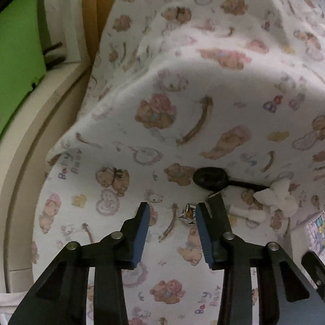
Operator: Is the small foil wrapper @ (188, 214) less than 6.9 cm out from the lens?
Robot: nope
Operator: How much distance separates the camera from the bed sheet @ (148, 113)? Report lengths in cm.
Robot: 9.1 cm
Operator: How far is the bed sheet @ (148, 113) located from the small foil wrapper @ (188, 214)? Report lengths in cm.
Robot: 10.7 cm
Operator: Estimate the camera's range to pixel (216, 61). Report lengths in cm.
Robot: 6.8 cm
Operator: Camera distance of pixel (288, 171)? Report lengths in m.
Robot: 0.131 m
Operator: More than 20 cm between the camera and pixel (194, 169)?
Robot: nope
